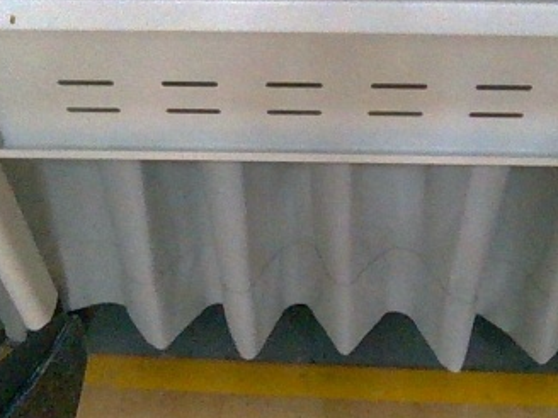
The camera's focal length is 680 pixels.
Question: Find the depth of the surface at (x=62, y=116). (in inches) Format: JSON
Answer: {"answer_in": 22.5}

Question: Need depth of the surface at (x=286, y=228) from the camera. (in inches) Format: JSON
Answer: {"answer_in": 30.1}

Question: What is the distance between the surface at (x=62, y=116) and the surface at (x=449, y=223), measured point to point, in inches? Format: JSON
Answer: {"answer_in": 16.2}

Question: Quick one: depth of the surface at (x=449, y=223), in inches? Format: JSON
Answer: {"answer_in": 28.8}

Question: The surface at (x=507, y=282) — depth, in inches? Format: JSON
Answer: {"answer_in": 31.4}

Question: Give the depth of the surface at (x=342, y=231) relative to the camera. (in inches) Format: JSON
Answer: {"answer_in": 28.7}

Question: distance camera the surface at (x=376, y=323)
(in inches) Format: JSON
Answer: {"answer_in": 32.8}

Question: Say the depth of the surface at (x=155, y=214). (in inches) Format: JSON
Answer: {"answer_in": 29.0}

